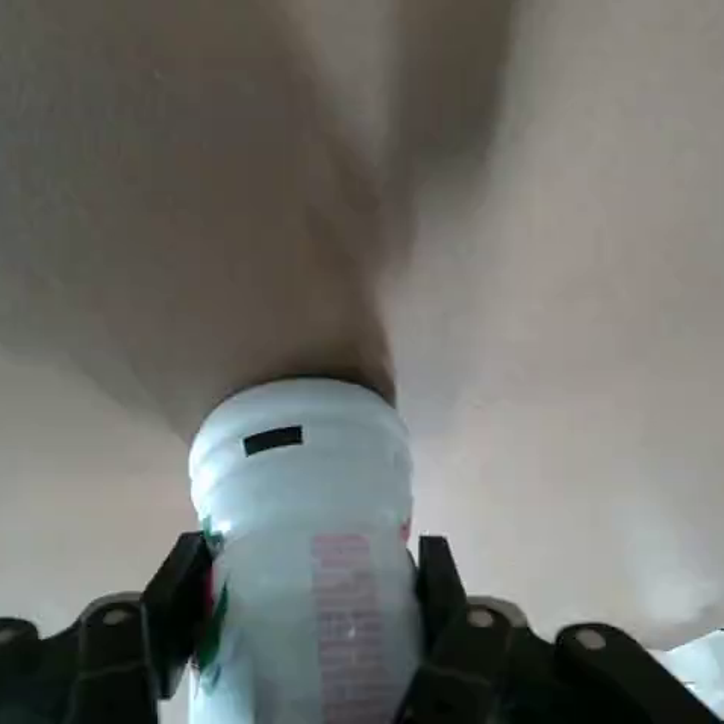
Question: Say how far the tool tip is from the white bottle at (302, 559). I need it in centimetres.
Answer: 3.3cm.

